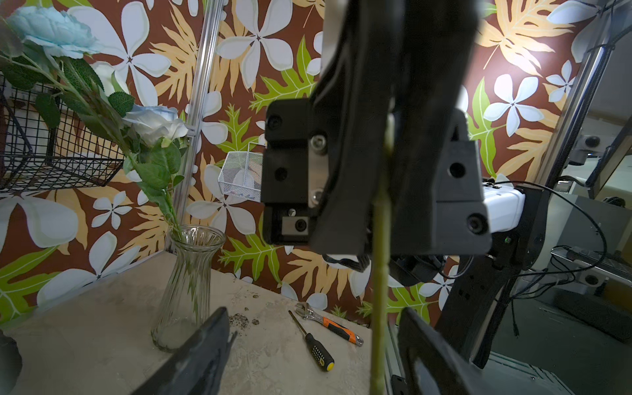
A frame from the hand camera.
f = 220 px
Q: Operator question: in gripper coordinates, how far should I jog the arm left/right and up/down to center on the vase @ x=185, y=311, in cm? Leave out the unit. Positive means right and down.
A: [-24.7, 28.8]
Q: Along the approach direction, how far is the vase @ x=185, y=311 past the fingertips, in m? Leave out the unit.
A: 0.220
